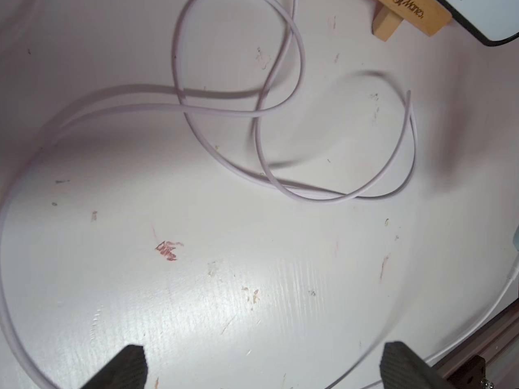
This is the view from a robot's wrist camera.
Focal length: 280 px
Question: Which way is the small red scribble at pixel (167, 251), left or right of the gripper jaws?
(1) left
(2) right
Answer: (1)

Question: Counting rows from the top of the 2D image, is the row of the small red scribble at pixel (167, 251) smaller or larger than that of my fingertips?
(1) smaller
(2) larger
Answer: (1)

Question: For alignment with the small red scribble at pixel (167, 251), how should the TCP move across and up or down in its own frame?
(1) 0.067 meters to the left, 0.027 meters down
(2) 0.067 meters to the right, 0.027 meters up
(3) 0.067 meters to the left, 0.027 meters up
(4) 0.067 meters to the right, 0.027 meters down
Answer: (1)

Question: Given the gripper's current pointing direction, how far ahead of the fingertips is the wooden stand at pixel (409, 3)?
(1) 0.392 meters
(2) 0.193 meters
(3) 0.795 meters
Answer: (2)

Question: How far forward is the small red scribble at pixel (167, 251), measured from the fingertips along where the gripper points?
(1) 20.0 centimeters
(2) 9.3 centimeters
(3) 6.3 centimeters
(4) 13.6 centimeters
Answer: (2)

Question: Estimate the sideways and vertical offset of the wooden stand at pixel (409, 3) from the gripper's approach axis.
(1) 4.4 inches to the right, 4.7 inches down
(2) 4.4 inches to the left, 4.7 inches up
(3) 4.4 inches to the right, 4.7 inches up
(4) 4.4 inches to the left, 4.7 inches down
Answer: (3)

